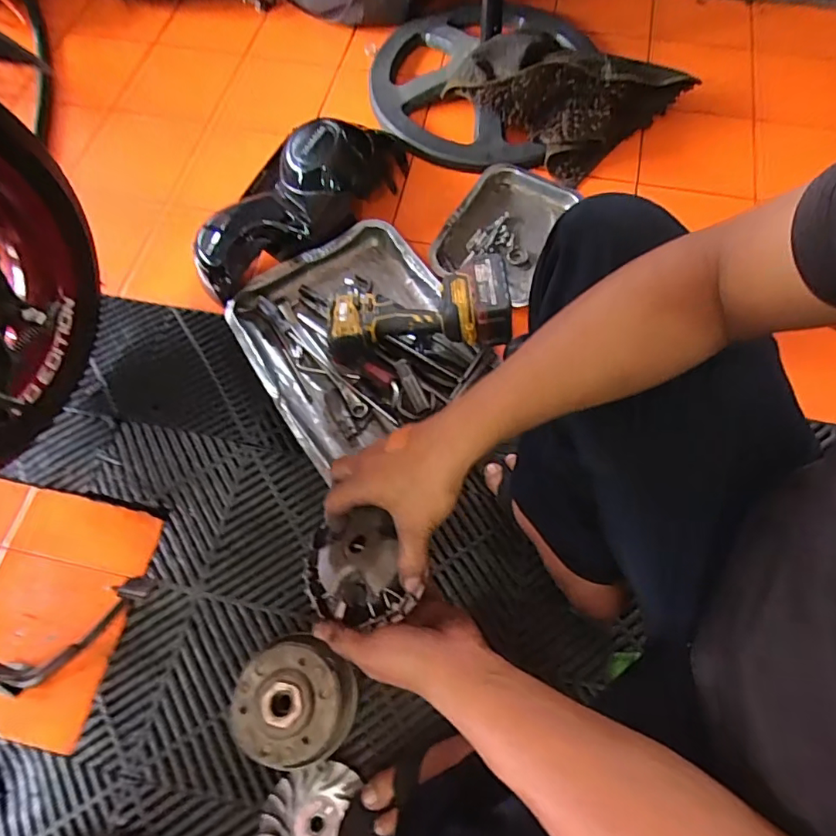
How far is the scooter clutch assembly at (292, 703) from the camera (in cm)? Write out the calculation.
Opposite edges: (292, 634), (292, 769)
Real size ≈ 15.2 cm
Apparent size = 769 − 634 = 135 px
Focal length ≈ 510 px
Depth = focal length × real size / apparent size = 510 × 15.2 / 135 = 57.4 cm
